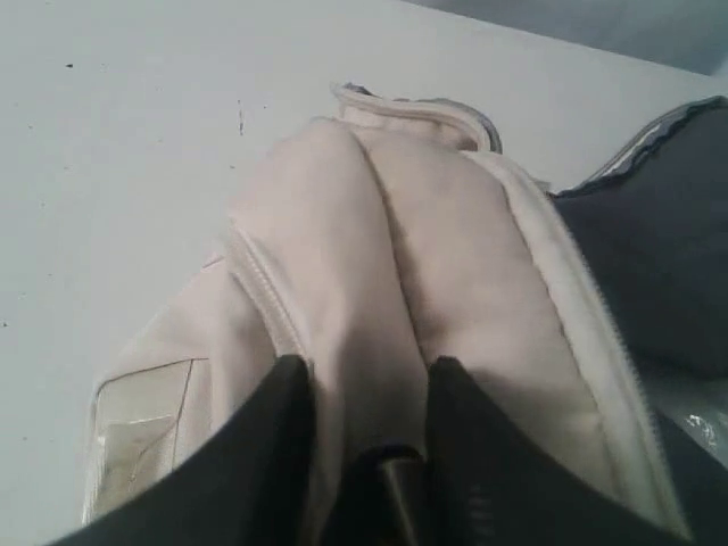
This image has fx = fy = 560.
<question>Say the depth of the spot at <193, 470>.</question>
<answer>about 3.0 inches</answer>
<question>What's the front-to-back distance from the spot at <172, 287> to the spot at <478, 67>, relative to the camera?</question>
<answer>about 12.5 inches</answer>
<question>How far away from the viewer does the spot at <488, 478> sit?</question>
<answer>about 2.9 inches</answer>
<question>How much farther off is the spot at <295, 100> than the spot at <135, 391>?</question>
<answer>about 7.8 inches</answer>
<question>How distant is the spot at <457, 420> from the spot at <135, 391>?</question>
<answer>about 8.6 inches</answer>
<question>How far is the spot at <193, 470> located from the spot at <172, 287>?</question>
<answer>about 9.6 inches</answer>
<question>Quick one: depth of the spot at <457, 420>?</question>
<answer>about 3.5 inches</answer>
